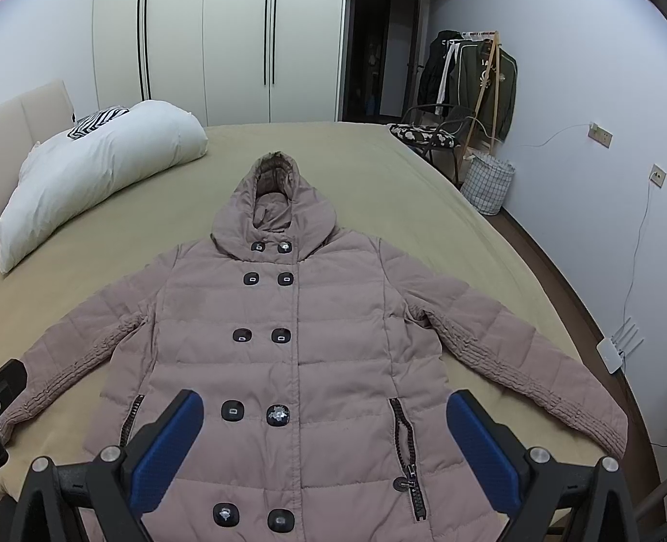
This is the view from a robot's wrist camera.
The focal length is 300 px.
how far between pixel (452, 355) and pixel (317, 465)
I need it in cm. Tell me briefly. A string stretched from pixel (452, 355) to pixel (317, 465) would measure 24.6cm.
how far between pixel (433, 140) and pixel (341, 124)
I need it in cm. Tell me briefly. A string stretched from pixel (433, 140) to pixel (341, 124) would measure 73.5cm.
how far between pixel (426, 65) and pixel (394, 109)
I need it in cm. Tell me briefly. A string stretched from pixel (426, 65) to pixel (394, 109) would measure 207.3cm.
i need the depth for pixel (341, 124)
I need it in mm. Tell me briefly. The z-distance from the camera to pixel (341, 124) is 1488mm.
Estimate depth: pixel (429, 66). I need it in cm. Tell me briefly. Pixel (429, 66) appears at a camera distance of 211.9cm.
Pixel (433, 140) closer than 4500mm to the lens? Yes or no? yes
